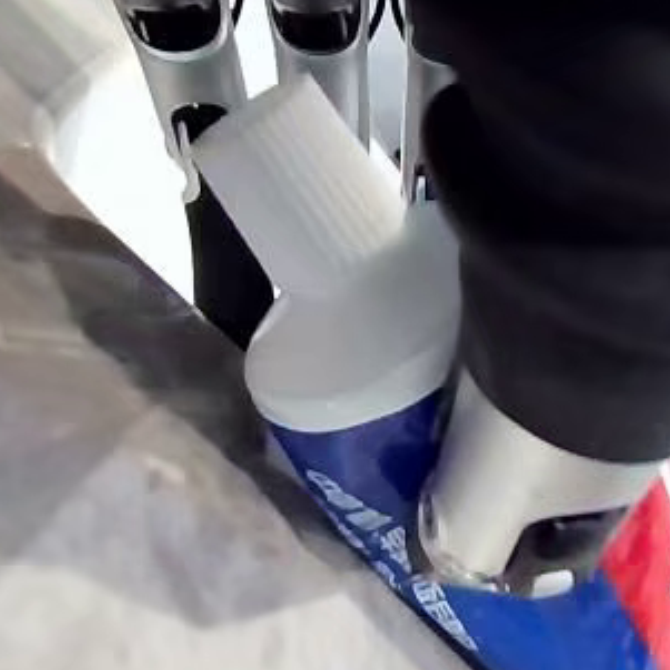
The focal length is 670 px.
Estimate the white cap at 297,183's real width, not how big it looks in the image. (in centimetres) 2.0 centimetres
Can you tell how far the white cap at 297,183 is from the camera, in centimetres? 8.8 centimetres
